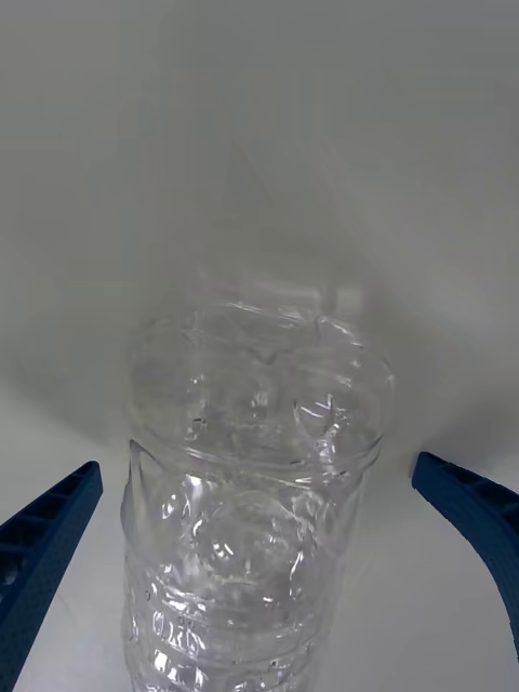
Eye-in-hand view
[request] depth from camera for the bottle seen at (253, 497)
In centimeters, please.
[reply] 14.0 cm
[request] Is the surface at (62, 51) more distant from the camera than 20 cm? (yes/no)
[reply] No
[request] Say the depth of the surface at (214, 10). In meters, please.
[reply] 0.106 m
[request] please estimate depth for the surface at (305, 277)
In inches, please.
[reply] 4.8 in
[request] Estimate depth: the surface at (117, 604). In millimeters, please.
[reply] 179 mm
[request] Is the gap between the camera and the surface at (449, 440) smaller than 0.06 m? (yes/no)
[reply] No
